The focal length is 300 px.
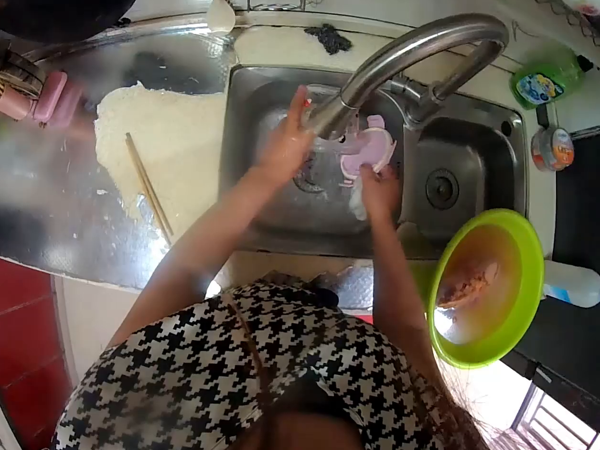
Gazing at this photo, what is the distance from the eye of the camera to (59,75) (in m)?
0.467

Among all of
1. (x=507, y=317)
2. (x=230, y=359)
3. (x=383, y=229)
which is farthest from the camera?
(x=507, y=317)

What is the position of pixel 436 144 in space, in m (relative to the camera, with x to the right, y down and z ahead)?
(0.421, -0.235, 0.805)

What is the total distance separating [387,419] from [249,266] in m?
0.387

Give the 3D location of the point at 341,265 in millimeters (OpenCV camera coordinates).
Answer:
(80, 78, 558)

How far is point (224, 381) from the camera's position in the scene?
208 millimetres

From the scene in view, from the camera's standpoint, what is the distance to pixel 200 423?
6.80 inches

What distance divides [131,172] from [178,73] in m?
0.231

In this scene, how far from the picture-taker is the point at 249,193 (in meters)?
0.395

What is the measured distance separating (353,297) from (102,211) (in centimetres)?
55.4

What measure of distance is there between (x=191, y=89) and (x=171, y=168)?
0.169m

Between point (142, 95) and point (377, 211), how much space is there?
524 millimetres

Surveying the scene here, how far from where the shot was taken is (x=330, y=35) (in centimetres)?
50.4

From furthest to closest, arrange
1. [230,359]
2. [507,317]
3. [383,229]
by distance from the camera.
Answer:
1. [507,317]
2. [383,229]
3. [230,359]

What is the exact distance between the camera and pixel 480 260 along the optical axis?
519 millimetres

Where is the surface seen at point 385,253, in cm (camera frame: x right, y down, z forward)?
(13.6, 4.6, 45.1)

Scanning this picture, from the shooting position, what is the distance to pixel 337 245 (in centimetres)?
72.3

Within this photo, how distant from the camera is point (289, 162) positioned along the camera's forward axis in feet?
1.397

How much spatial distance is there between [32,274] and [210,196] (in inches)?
50.04

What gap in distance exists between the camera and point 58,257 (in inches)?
20.76

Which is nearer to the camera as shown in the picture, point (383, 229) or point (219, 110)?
point (383, 229)

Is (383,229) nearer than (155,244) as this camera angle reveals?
Yes
